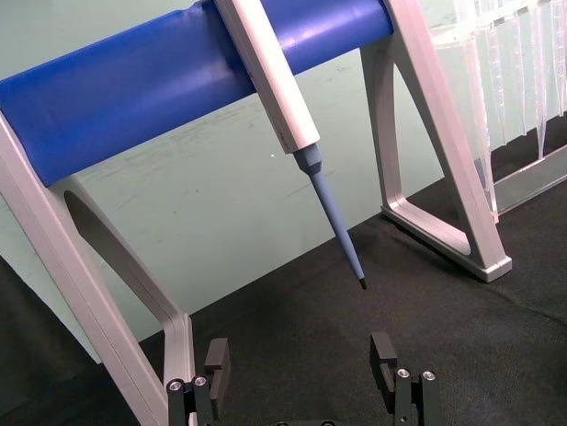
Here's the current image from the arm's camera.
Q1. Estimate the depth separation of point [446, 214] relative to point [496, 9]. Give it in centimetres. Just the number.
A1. 10.5

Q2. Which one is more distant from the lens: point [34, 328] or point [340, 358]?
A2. point [34, 328]

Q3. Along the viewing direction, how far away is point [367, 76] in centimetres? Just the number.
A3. 32.4

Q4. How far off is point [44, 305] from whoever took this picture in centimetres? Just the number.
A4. 59.3

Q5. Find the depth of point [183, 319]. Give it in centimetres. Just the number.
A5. 38.7

